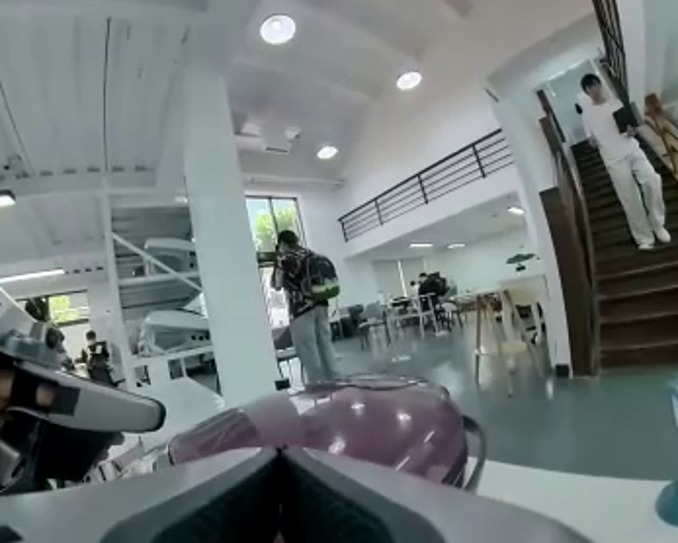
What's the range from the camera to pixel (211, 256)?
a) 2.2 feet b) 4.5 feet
b)

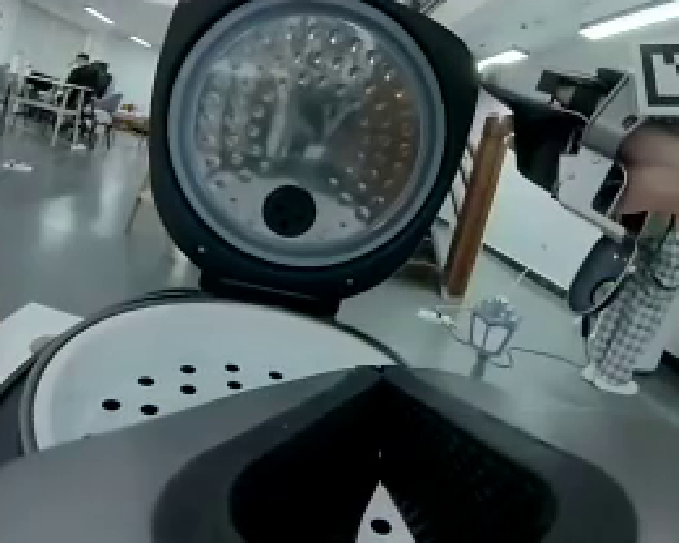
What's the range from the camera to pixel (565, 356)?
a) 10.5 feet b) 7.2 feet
b)

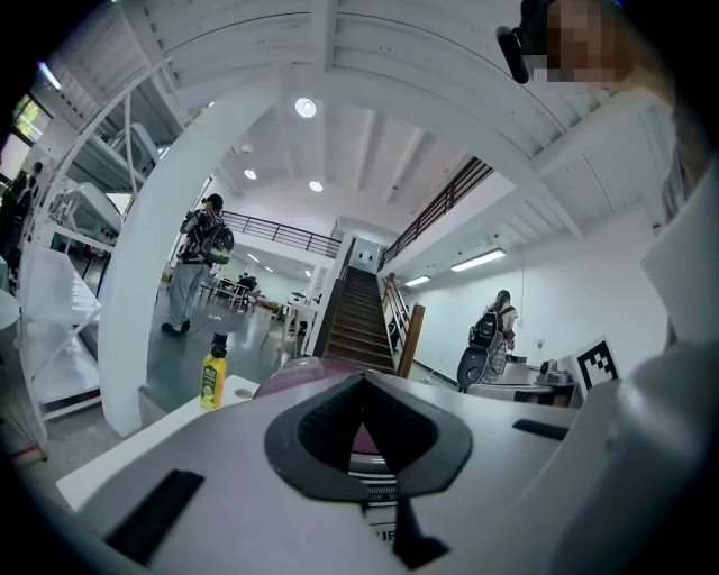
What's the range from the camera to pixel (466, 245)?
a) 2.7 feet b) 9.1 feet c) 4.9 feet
b)

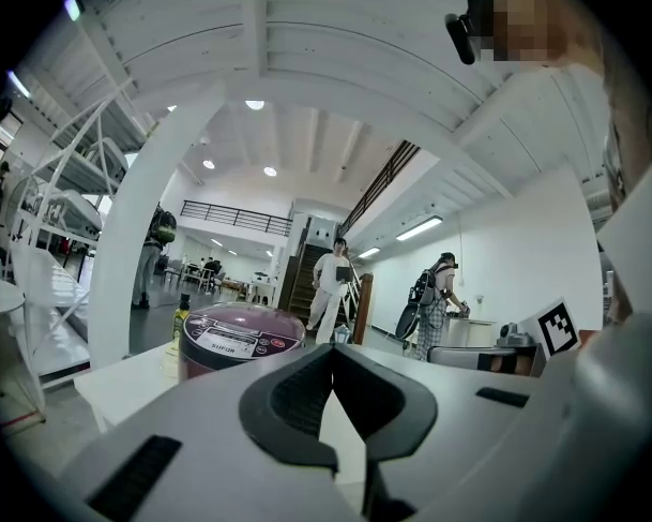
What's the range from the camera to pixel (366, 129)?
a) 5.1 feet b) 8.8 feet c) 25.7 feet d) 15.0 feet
d)

